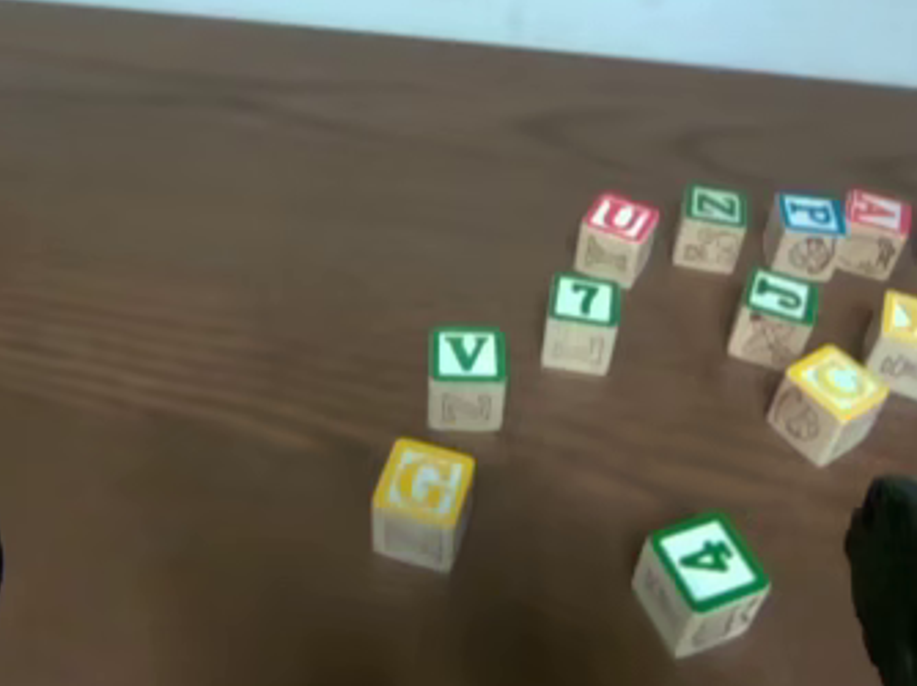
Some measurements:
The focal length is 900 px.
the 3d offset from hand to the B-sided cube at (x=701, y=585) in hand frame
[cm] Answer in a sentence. The fingertips will meet the B-sided cube at (x=701, y=585) after a gripper-frame move of 9.2 cm to the right, 16.3 cm down and 13.5 cm forward.
